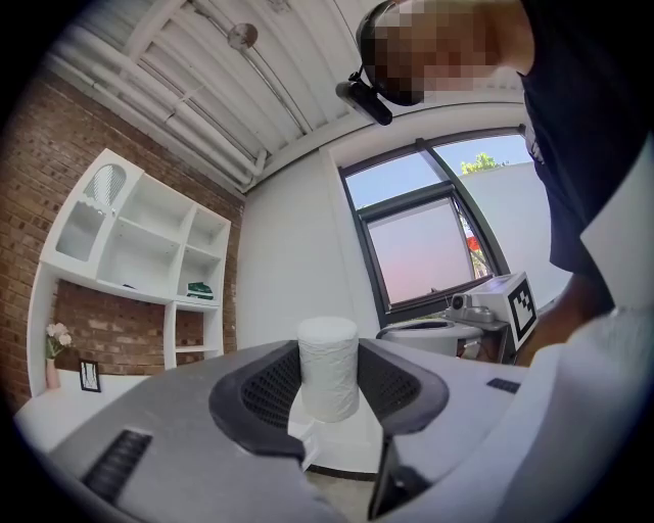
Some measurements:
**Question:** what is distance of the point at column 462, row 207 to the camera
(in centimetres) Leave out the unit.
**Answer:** 107.1

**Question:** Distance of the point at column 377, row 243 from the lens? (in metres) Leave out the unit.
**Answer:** 1.370

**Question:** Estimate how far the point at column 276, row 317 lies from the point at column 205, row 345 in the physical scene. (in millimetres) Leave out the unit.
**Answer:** 576

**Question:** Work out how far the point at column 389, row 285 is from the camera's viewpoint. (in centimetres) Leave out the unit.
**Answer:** 122.1

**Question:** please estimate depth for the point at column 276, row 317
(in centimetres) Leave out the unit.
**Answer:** 112.9

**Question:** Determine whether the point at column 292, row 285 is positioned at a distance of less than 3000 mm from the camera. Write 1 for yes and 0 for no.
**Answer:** 1

